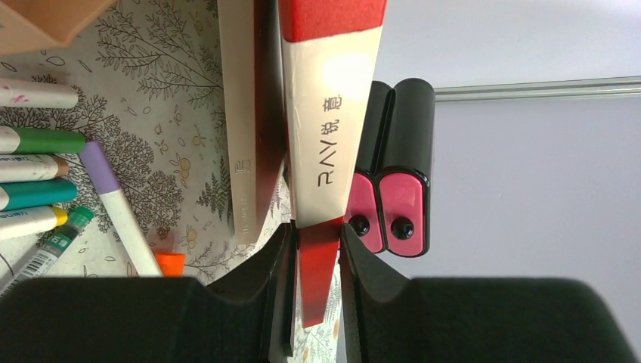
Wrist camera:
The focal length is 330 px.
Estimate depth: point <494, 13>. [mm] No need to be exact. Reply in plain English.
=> As far as I can tell, point <494, 13> is 560 millimeters from the camera.
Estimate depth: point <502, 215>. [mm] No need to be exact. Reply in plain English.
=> As far as I can tell, point <502, 215> is 736 millimeters from the camera.
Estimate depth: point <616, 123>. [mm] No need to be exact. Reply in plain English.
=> As far as I can tell, point <616, 123> is 704 millimeters from the camera.
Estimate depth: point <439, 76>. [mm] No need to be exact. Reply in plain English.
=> As far as I can tell, point <439, 76> is 764 millimeters from the camera.
